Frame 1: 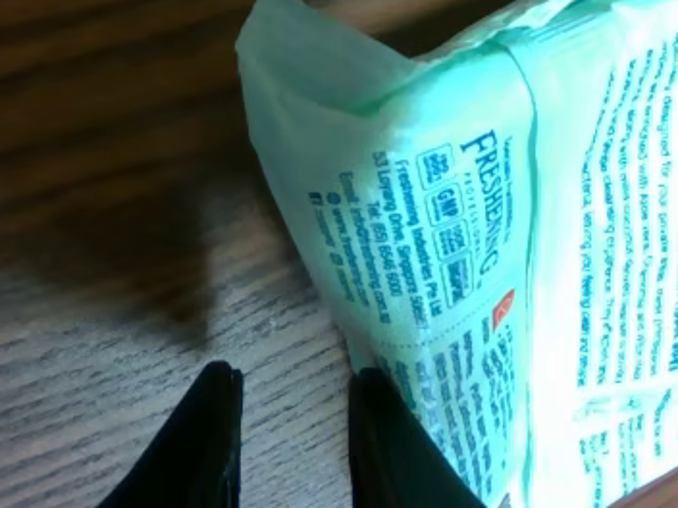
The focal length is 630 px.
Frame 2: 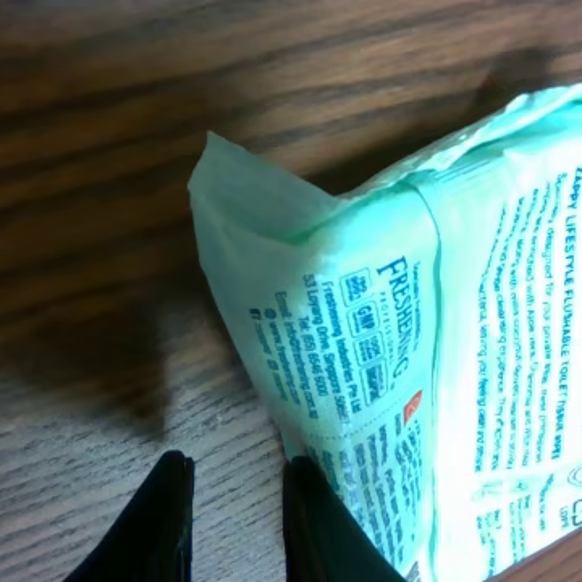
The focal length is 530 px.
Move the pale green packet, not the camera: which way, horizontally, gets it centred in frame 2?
left
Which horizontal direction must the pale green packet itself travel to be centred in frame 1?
left
